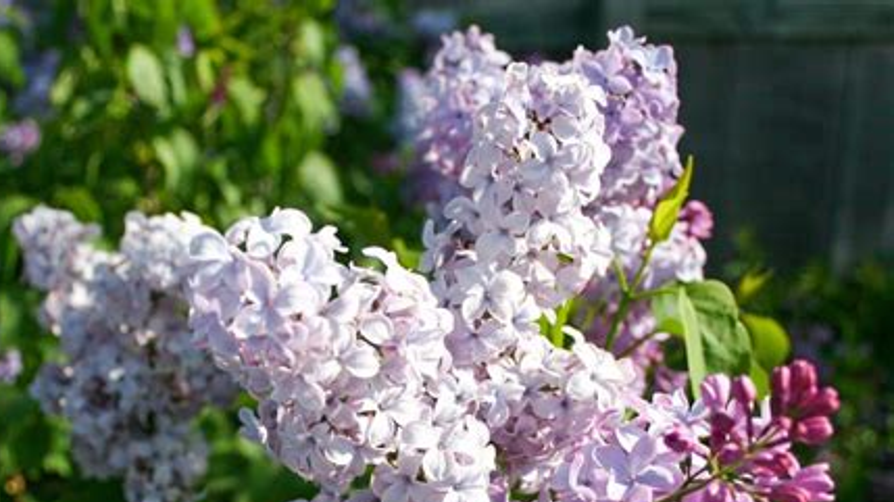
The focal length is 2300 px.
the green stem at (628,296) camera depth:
786 millimeters
